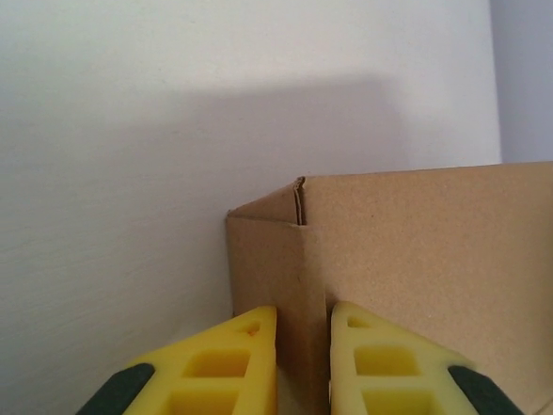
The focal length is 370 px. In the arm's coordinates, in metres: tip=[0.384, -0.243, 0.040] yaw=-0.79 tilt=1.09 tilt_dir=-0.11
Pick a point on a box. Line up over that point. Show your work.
Box: pixel (454, 254)
Where the gripper would land: (222, 312)
Offset right in the picture ≈ 0.051 m
Offset up in the picture ≈ 0.017 m
Picture right, in the arm's axes = (cos(yaw), sin(yaw)) = (cos(-0.79), sin(-0.79)) = (0.704, -0.710)
Picture up, in the arm's axes = (-sin(yaw), cos(yaw)) = (0.710, 0.704)
Move = offset right × picture right + offset up × picture up = 0.051 × (0.704, -0.710) + 0.017 × (0.710, 0.704) = (0.048, -0.024) m
New position = tip + move = (0.384, -0.243) + (0.048, -0.024) = (0.432, -0.267) m
Distance to move = √(0.048² + (-0.024)²) = 0.054 m
Lined up to begin with (within 0.02 m)? 0.054 ≥ 0.02, so no
